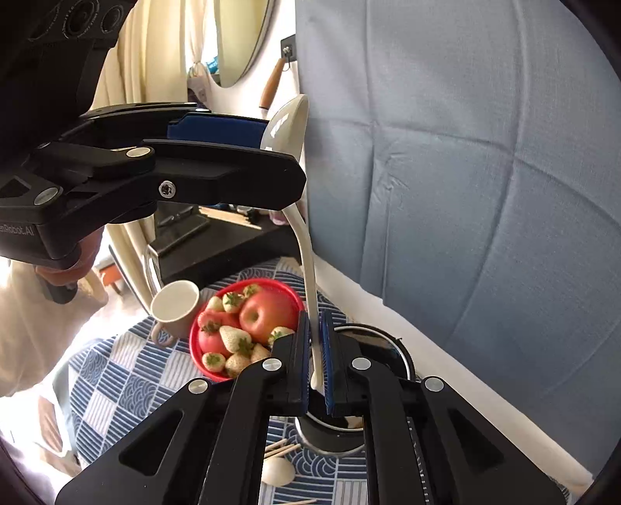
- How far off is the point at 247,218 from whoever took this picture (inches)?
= 22.2
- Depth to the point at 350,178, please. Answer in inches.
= 14.6
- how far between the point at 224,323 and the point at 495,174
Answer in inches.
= 14.7
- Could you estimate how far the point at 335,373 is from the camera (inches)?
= 3.1
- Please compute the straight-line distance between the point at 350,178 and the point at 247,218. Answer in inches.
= 11.6
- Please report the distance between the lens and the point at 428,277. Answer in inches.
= 12.2
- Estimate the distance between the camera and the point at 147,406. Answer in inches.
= 10.3
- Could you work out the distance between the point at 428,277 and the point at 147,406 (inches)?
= 18.9
